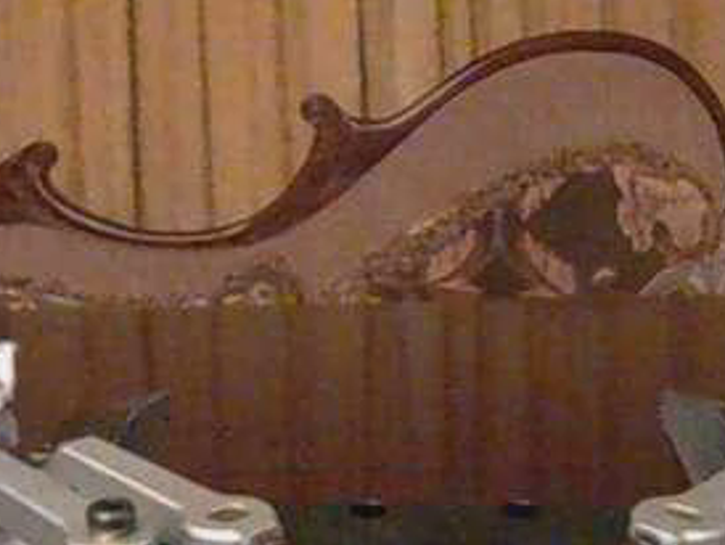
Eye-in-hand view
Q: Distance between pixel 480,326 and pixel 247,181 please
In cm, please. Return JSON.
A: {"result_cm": 187.4}
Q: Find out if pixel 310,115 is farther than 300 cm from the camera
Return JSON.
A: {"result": false}
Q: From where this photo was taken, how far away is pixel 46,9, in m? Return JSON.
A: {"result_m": 2.487}
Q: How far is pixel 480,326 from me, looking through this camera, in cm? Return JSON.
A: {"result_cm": 76.0}
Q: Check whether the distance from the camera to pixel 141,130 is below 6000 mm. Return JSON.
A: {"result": true}
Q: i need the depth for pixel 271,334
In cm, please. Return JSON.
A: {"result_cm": 75.7}
